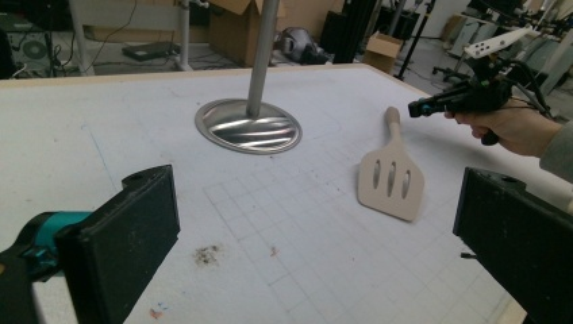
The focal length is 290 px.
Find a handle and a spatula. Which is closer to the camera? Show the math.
Handle: at (392, 114), depth ≈ 52.8 cm
Spatula: at (391, 177), depth ≈ 36.9 cm
Comparison: 36.9 < 52.8
Answer: spatula
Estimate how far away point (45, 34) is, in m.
1.312
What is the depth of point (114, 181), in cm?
27.8
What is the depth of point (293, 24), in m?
2.944
